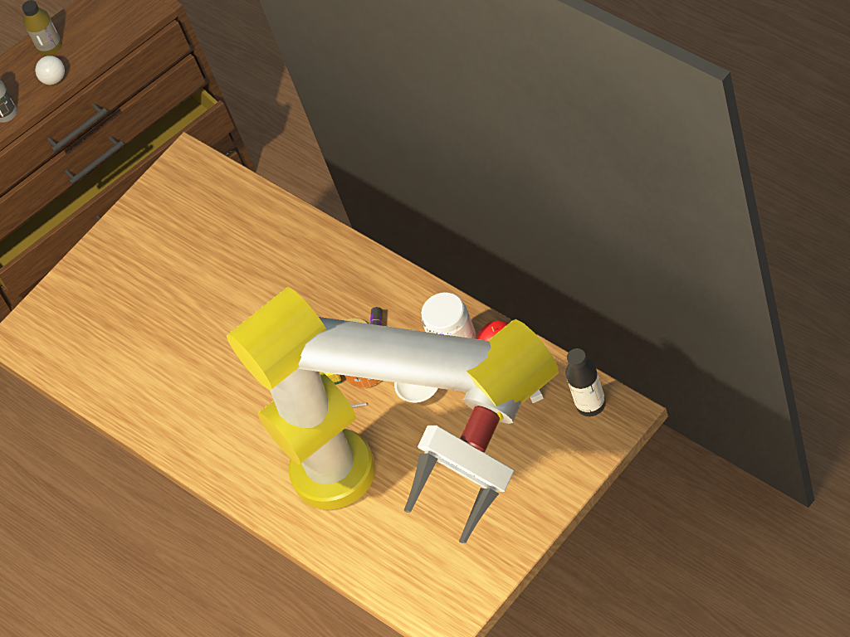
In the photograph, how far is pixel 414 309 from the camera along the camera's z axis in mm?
4590

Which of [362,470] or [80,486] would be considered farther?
[80,486]

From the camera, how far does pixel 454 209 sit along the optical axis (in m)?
5.076

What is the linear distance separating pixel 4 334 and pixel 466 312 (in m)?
0.873

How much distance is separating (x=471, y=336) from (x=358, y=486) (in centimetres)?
31.8

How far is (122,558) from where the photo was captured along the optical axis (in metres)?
5.286

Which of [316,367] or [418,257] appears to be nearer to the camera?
[316,367]

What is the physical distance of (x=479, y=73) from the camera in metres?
4.542

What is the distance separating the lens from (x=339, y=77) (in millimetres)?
4967

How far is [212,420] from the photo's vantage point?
455.2 centimetres

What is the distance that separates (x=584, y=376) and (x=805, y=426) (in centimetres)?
94.3

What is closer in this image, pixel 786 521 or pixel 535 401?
pixel 535 401

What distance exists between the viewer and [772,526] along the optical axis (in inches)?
197.34

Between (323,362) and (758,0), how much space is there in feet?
6.708

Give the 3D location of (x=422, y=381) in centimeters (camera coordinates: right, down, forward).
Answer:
(-0.3, 9.5, 405.6)

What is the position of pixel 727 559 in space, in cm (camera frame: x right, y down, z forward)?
(56.2, 44.8, 499.4)

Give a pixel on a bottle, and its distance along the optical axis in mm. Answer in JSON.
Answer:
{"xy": [584, 384], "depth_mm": 4315}

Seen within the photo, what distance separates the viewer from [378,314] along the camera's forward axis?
4577 mm
